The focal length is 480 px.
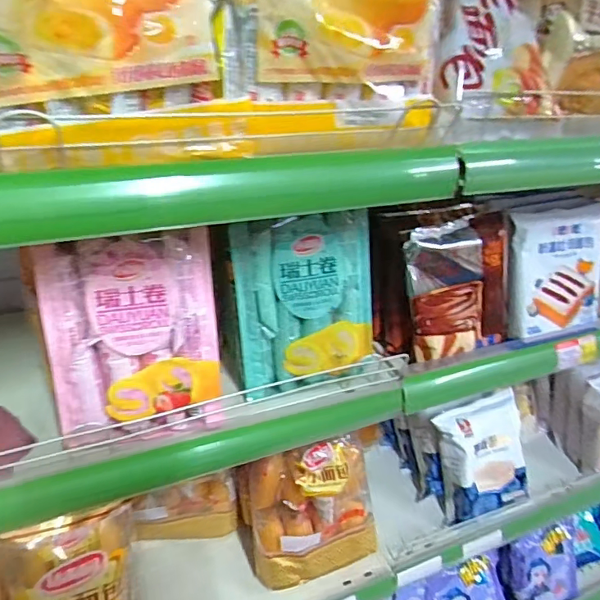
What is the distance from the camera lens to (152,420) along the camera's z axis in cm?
42.7

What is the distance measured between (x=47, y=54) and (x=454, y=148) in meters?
0.299

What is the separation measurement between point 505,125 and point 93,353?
402 mm

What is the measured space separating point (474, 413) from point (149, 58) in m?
0.602

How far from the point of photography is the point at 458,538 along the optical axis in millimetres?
668

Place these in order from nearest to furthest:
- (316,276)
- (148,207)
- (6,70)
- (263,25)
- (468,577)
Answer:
(6,70) < (263,25) < (148,207) < (316,276) < (468,577)

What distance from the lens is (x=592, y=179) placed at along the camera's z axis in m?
0.468

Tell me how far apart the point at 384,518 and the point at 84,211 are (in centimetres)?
60.0

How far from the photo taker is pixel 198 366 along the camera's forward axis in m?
0.428

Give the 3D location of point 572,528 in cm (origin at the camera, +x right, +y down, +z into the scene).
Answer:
(51.9, 43.4, 91.5)

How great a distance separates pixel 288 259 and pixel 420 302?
0.530ft

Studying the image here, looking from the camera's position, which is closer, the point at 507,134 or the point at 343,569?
the point at 507,134

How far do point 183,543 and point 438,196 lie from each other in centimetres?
57.4

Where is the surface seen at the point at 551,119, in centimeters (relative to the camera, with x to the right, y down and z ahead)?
(22.6, -16.3, 43.3)

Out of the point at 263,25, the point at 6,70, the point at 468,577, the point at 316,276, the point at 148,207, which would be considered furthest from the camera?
the point at 468,577

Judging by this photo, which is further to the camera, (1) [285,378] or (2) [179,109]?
(1) [285,378]

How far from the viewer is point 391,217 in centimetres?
54.7

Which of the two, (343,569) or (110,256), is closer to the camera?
(110,256)

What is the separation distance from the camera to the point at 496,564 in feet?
2.705

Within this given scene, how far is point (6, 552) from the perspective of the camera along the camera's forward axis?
401mm

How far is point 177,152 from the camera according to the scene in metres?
0.315

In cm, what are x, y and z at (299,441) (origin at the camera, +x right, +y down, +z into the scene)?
(-0.1, 22.0, 74.7)

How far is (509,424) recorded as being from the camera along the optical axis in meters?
0.688
